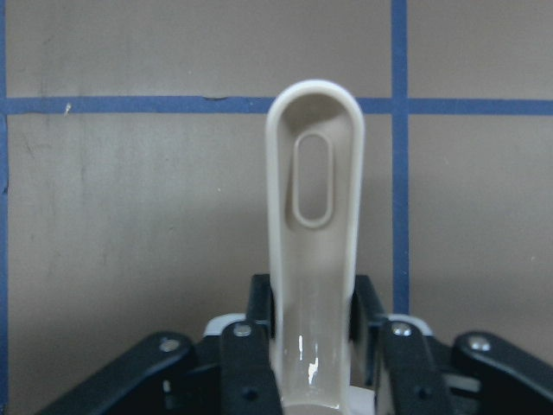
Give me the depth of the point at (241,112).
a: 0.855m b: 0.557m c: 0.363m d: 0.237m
d
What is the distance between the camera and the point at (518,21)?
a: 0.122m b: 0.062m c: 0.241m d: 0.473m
c
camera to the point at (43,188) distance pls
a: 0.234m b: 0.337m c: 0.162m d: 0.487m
a
